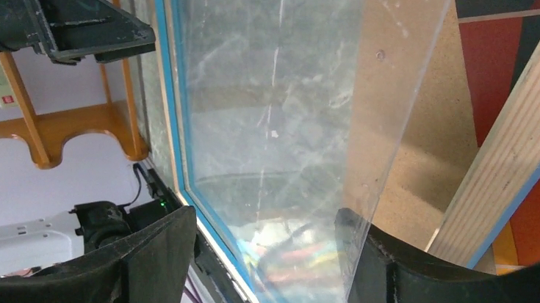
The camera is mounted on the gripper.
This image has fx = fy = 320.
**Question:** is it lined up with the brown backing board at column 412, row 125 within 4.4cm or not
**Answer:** No.

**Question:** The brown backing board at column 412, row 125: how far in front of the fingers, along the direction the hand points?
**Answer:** 29mm.

